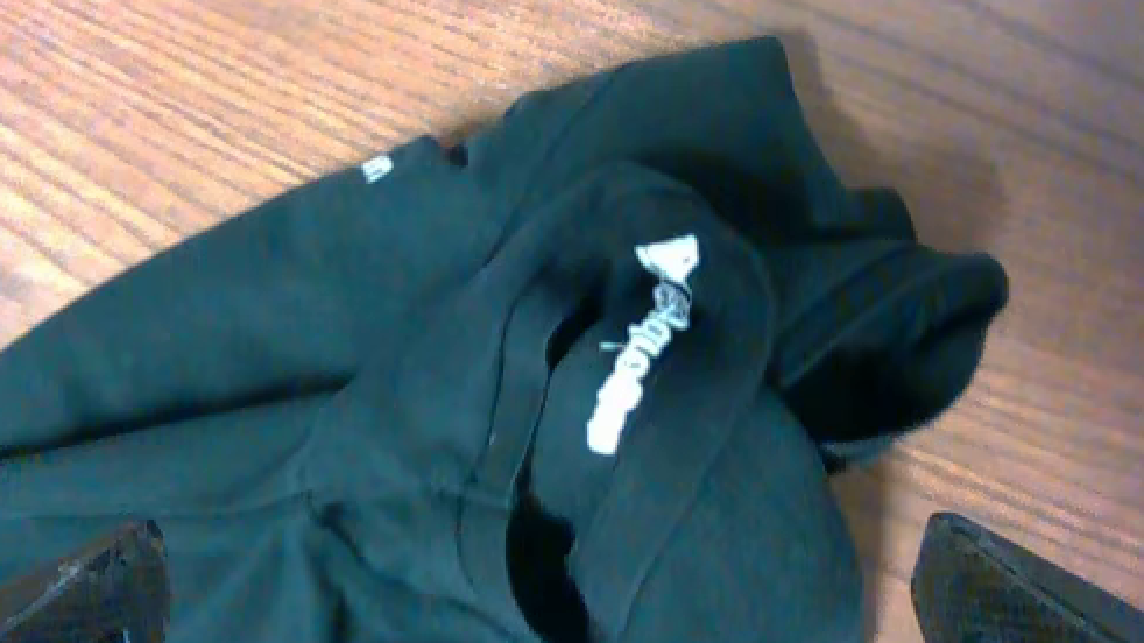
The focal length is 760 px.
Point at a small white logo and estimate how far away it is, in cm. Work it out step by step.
Location: (669, 257)
Edge pixels: (603, 452), (681, 235)
Span in the image = sqrt((681 - 603)**2 + (452 - 235)**2) = 231 px
Real span ~ 5.7 cm
Distance from the camera = focal length * real span / span in the image = 760 * 5.7 / 231 = 18.8 cm
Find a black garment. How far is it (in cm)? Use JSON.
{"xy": [380, 397], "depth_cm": 21.9}
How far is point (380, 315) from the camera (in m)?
0.25
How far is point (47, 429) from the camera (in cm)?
27.7
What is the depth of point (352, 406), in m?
0.23
